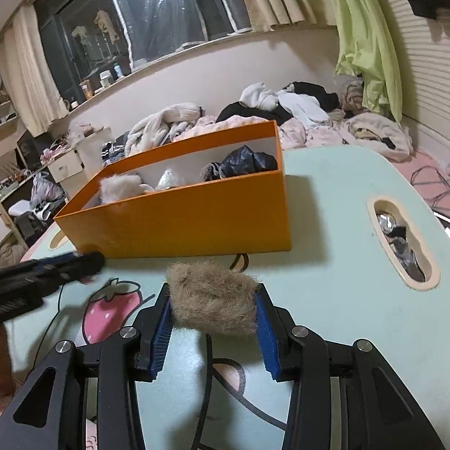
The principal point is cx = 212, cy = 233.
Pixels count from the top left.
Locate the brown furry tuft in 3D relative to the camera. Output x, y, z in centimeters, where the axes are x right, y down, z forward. (0.0, 3.0, 9.8)
